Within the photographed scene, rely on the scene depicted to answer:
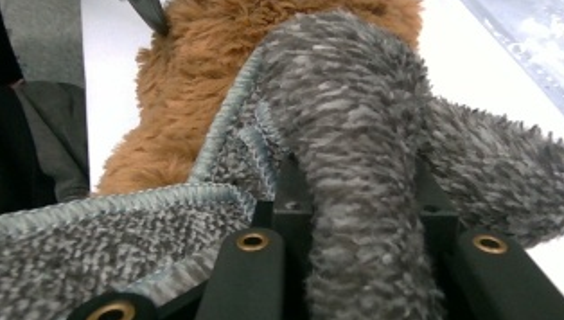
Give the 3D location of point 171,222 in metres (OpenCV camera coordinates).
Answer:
(-0.027, 0.015, 0.098)

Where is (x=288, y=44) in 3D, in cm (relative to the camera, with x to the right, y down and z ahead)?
(0.2, -2.7, 9.2)

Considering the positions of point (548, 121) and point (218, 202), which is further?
point (548, 121)

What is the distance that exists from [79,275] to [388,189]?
0.069 m

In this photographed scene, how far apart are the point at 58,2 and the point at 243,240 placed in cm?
172.2

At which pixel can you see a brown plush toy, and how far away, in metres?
(198,51), 0.148 metres

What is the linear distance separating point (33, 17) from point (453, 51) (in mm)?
1572

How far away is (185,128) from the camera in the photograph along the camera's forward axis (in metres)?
0.134

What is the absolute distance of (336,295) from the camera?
0.214 ft

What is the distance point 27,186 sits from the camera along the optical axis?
1.092 ft

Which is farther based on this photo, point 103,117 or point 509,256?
point 103,117

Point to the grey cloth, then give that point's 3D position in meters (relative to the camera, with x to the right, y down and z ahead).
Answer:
(360, 115), at (0.016, -0.009, 0.080)

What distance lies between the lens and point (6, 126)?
35.9cm

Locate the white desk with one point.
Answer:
[500, 81]

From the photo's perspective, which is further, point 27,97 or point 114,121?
point 27,97

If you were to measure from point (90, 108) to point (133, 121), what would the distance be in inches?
1.32

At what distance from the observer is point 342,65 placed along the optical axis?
0.086m

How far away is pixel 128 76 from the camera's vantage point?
28.6 cm

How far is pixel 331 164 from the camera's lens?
0.076 m

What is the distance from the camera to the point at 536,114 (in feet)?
0.843
